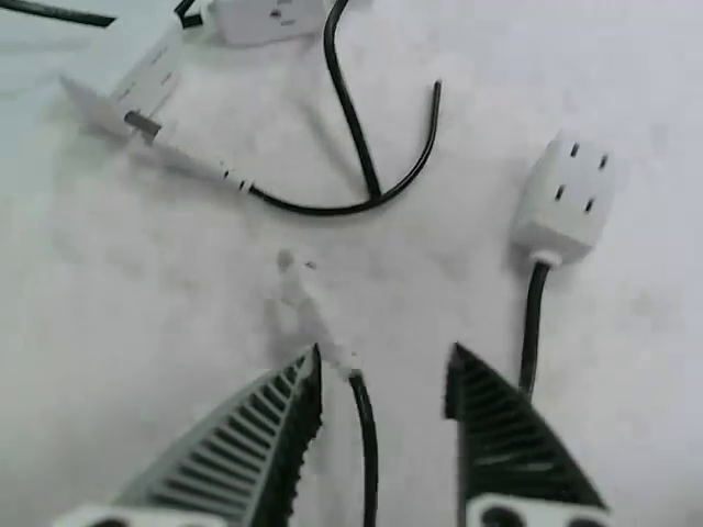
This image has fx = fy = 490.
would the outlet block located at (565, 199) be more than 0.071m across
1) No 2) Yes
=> 1) No
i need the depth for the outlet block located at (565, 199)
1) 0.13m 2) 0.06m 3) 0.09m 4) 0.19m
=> 4) 0.19m
